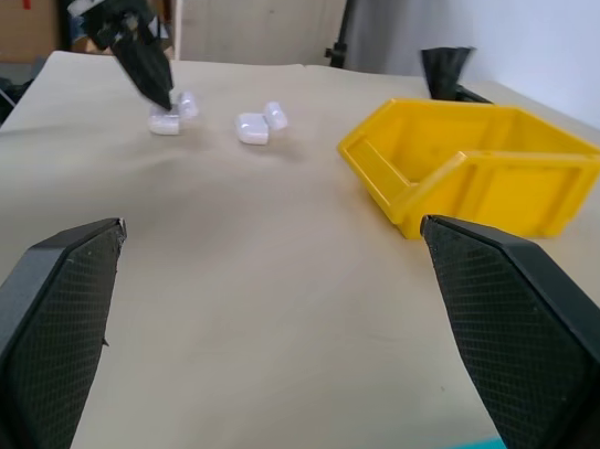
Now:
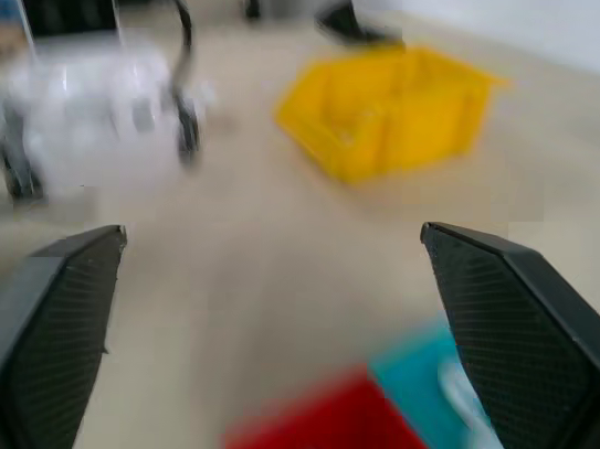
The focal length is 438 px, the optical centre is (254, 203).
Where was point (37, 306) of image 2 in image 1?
on the gripper
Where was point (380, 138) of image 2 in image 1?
[459, 191]
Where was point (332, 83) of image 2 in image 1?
[411, 126]
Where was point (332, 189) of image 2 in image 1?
[390, 238]
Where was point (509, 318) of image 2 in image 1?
on the gripper
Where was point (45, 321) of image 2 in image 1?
on the gripper
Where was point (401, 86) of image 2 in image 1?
[489, 147]
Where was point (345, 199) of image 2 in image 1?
[404, 252]
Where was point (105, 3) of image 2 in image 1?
moved
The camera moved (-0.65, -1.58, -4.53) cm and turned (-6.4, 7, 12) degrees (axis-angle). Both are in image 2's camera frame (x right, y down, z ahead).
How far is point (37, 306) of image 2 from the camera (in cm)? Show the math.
In image 1: it moves with the camera, so can't triangulate
Depth ≈ 6.2 cm
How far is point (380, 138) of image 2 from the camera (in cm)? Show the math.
In image 1: (459, 191)
Lens distortion: small
With the camera's turn undone = (459, 191) rotated by (6.4, -7, -12) degrees = (388, 108)
Disparity in y = 108 − 138 = -30 px
Pixels from centre = 108 − 203 = -95 px
Depth = (focal length × move down − pixels from centre × move ahead) ÷ disparity = (438 × (-1.58) − (-95) × (-4.53)) ÷ (-30) = (-692.04 − 430.35) ÷ (-30) = -1122.39 ÷ (-30) = 37.4 cm
